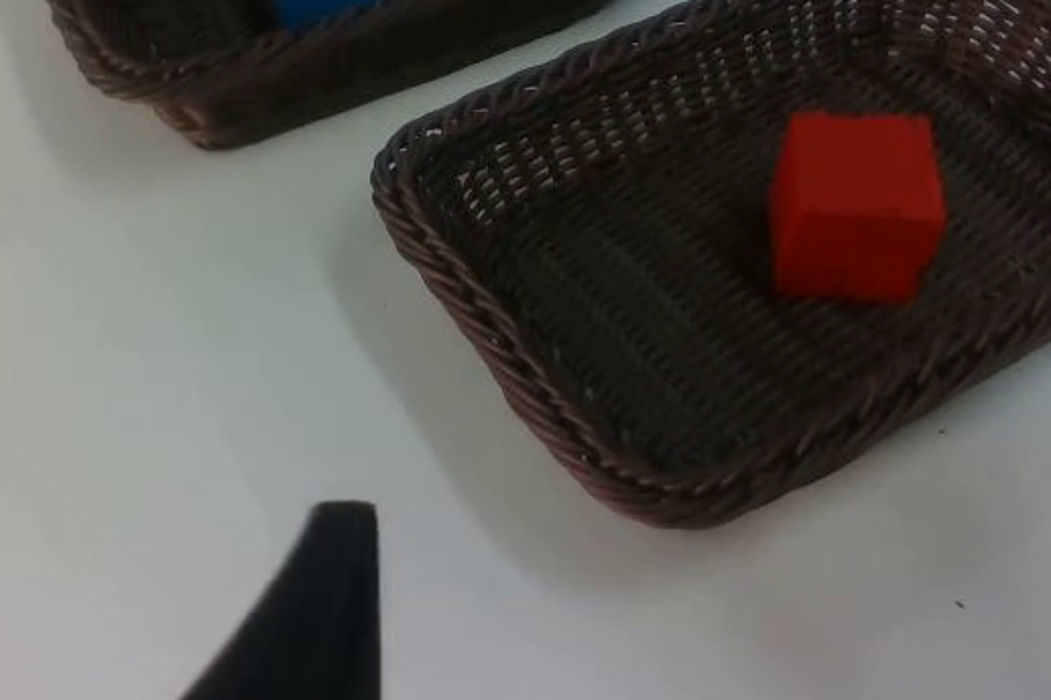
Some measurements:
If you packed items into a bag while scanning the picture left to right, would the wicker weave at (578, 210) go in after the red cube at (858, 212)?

no

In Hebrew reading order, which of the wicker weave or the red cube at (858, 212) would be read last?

the wicker weave

